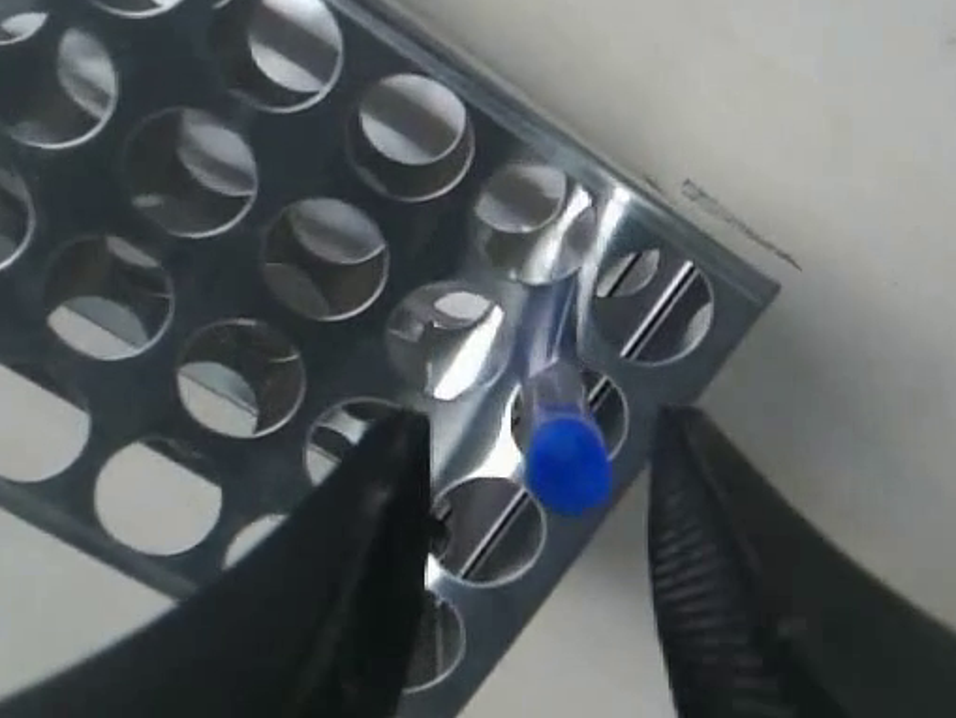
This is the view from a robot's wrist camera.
jaw tips to the corner blue-capped tube forward along the tool axis: 1.2 cm
end effector lateral offset to the corner blue-capped tube: 0.4 cm right
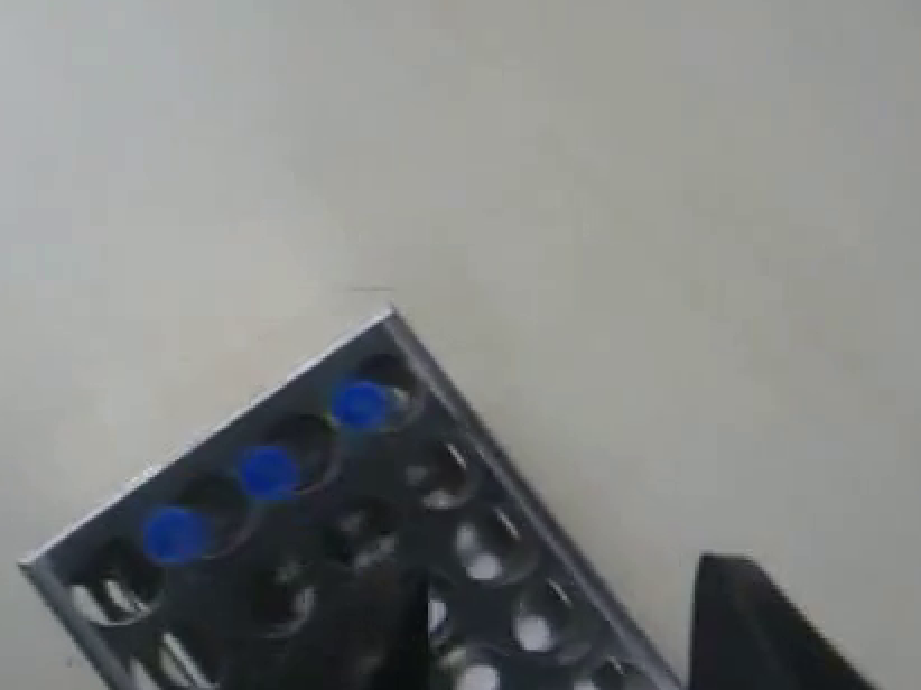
jaw tips to the corner blue-capped tube @ (361, 408) forward along the tool axis: 12.9 cm
end effector lateral offset to the corner blue-capped tube @ (361, 408): 4.6 cm left
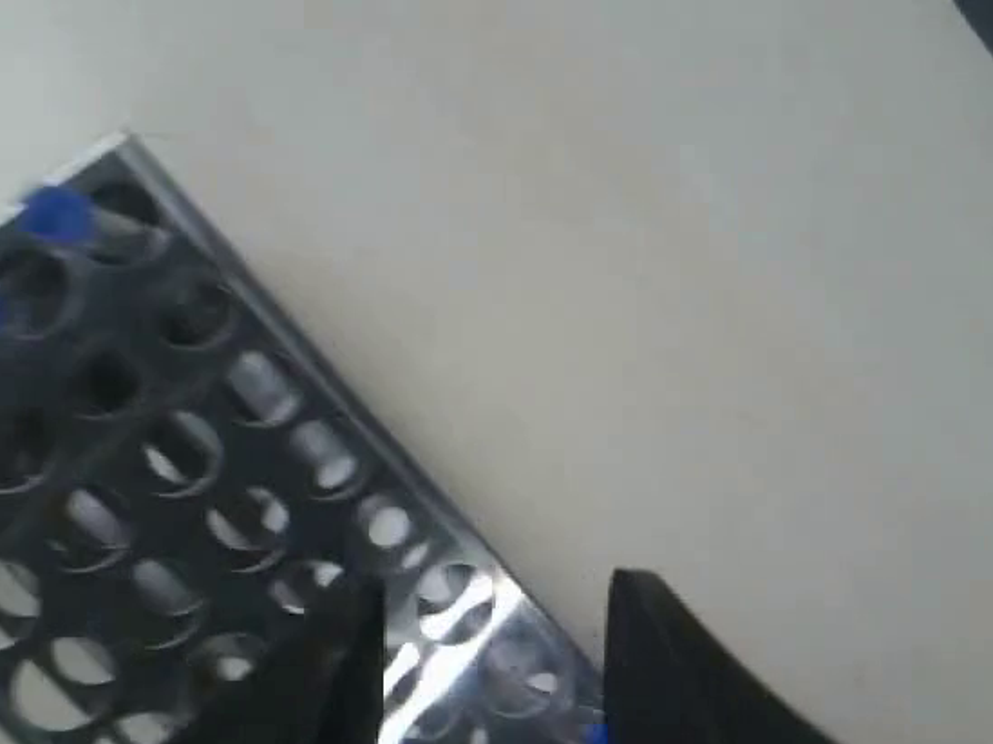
jaw tips to the blue cap @ (58, 212) forward along the tool axis: 11.4 cm
end effector lateral offset to the blue cap @ (58, 212): 10.3 cm left
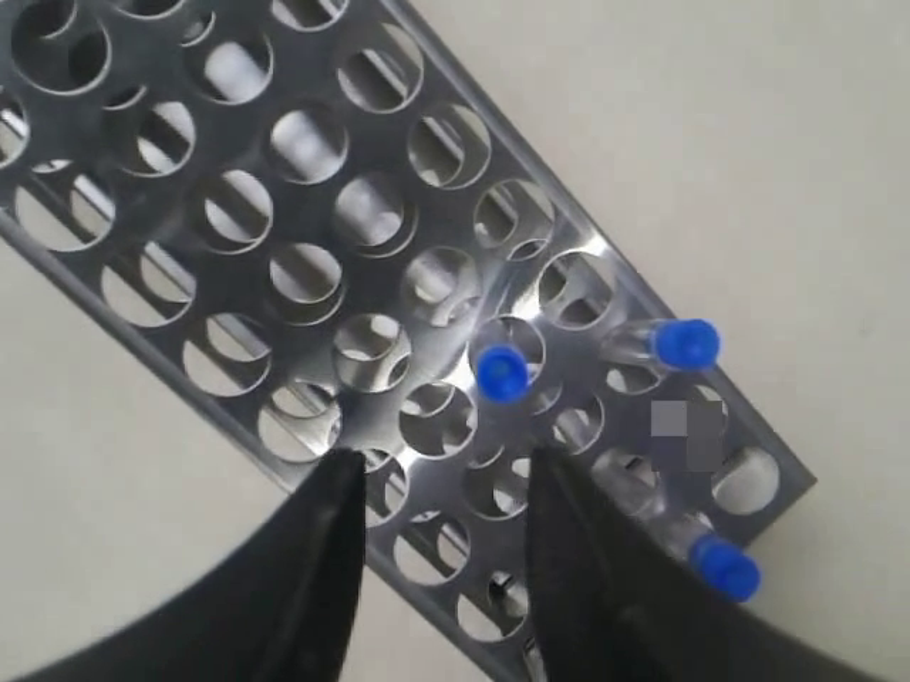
jaw tips to the corner blue-capped tube @ (659, 344) forward along the tool axis: 5.3 cm
end effector lateral offset to the blue cap @ (687, 344): 5.5 cm right
